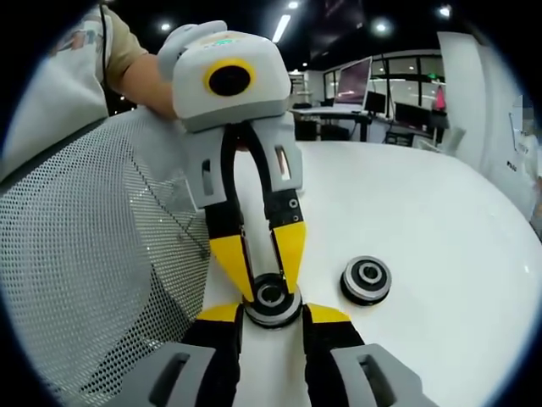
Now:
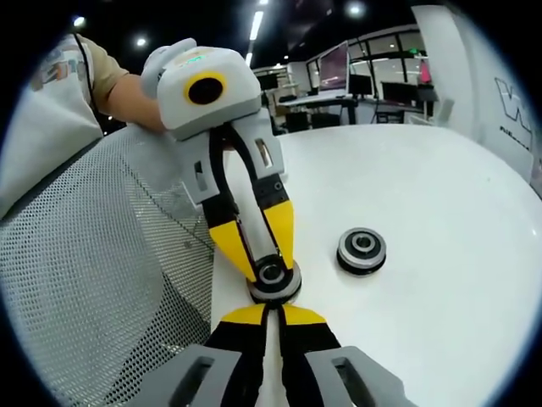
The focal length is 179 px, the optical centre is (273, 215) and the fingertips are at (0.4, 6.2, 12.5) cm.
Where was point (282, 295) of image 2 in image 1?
[279, 319]
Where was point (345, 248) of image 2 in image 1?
[351, 276]
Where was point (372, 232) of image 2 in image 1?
[379, 263]
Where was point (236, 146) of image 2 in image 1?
[252, 149]
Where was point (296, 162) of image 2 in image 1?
[309, 174]
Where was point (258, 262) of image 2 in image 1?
[257, 279]
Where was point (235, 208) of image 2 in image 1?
[241, 217]
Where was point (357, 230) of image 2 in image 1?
[365, 258]
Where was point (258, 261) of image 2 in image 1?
[257, 278]
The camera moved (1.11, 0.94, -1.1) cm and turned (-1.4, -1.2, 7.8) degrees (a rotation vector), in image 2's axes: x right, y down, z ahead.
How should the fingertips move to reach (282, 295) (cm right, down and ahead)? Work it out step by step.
In image 1: (279, 319)
Lens distortion: too large to triangulate
Depth ≈ 11.5 cm
Right of the camera ≈ 0.6 cm
Down from the camera ≈ 5.5 cm
Offset = (right, down, depth) − fingertips = (0.6, 5.5, 11.5) − (0.4, 6.2, 12.5) = (0.2, -0.7, -1.0) cm
If I closed now, would that point be between the fingertips? yes
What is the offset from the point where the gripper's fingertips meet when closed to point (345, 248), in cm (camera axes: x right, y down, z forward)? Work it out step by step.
In image 1: (351, 276)
Lens distortion: too large to triangulate
Depth ≈ 13.3 cm
Right of the camera ≈ 5.8 cm
Down from the camera ≈ 2.7 cm
Offset = (right, down, depth) − fingertips = (5.8, 2.7, 13.3) − (0.4, 6.2, 12.5) = (5.4, -3.5, 0.8) cm
If I closed now, would that point be between the fingertips? no
